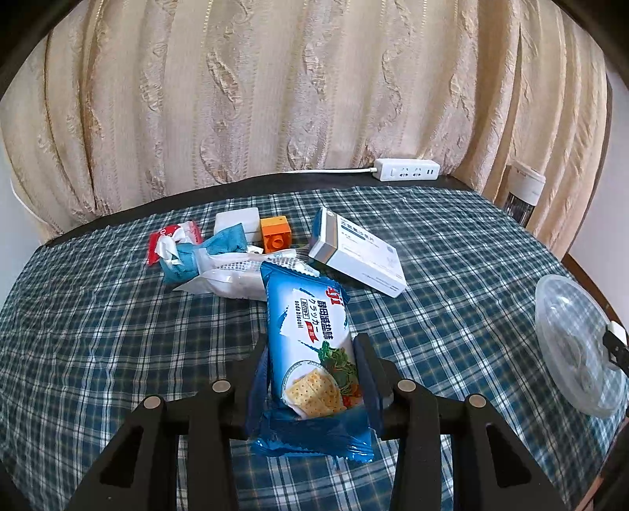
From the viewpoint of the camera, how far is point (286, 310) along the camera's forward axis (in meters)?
0.116

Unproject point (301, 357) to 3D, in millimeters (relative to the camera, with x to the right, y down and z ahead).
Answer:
(-6, 44, 98)

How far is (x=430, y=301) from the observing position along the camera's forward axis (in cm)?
22.9

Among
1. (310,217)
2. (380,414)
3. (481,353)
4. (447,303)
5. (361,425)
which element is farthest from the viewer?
(310,217)

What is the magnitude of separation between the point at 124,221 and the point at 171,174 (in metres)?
0.132

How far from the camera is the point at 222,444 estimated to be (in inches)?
1.78

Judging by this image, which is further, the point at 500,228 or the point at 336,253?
the point at 500,228

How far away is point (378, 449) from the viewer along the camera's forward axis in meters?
0.121

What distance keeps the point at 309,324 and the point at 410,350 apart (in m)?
0.121

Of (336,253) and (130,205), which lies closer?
(336,253)

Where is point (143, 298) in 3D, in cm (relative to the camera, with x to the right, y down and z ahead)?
(-19.4, 4.4, 22.2)

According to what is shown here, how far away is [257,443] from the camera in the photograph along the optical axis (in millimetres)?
107

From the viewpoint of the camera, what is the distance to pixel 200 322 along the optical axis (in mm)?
203

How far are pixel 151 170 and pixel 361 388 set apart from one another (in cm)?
48.3

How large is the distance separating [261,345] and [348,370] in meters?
0.040

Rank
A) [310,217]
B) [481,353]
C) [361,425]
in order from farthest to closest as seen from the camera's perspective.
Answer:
1. [310,217]
2. [481,353]
3. [361,425]

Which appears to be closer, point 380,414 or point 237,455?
point 380,414

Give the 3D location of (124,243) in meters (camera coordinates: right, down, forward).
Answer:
(-0.307, -0.027, 0.306)

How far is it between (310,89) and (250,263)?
13.68 inches

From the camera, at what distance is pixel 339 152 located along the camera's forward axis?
0.476 meters

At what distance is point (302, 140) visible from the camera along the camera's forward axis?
1.419 ft

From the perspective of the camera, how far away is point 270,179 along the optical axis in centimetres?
45.7

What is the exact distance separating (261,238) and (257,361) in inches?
8.21
